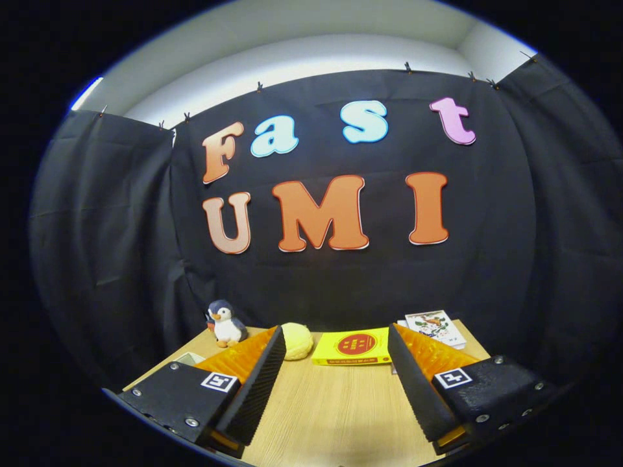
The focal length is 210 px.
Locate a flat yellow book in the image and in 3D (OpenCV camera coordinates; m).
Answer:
[353, 347], at (0.121, 0.409, 0.569)

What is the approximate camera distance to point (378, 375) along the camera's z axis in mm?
458

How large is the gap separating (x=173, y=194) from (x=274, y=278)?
0.864 m

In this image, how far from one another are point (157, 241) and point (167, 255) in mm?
108

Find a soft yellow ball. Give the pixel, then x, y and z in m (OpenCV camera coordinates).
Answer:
(298, 340), at (-0.050, 0.393, 0.604)

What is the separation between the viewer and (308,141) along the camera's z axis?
0.812 metres

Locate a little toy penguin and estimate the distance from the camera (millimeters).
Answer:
[225, 322], 716 millimeters

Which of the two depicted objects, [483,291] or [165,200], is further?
[165,200]

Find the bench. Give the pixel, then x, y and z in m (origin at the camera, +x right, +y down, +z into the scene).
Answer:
(337, 401), at (0.049, 0.501, 0.381)

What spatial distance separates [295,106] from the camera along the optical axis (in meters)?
0.821

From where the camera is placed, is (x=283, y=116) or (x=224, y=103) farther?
(x=224, y=103)

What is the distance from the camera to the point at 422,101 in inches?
25.10

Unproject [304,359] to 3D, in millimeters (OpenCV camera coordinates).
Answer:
(-39, 478, 593)

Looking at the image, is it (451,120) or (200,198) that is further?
(200,198)

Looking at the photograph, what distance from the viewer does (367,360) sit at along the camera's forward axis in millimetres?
499

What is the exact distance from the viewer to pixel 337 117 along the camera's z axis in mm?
763

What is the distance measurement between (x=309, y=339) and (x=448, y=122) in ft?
3.550

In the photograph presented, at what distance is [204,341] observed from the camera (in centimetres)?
72.6

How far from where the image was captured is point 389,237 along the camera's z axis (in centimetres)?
74.3

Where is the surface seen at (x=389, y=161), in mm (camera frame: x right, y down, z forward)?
(281, -311, 717)

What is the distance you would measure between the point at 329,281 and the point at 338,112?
0.812 m
